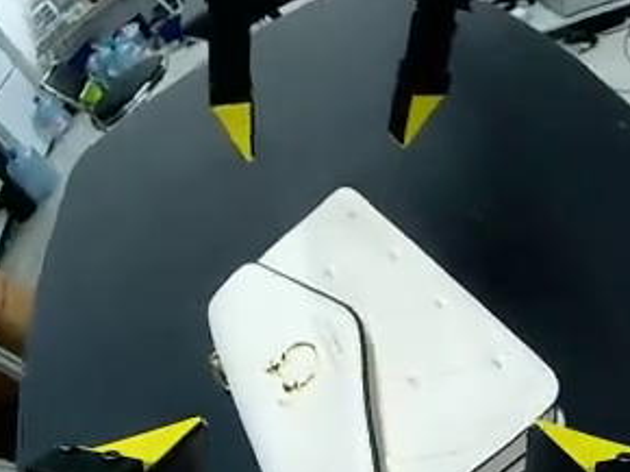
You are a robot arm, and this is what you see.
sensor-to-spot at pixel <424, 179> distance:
34.2 cm
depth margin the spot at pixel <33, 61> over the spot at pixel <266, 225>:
363.7 cm
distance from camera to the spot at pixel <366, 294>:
23.5 cm
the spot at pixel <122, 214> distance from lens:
54.9 cm
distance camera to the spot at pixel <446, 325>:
19.9 cm
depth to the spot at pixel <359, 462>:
17.5 cm
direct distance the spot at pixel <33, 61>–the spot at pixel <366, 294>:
526.6 cm
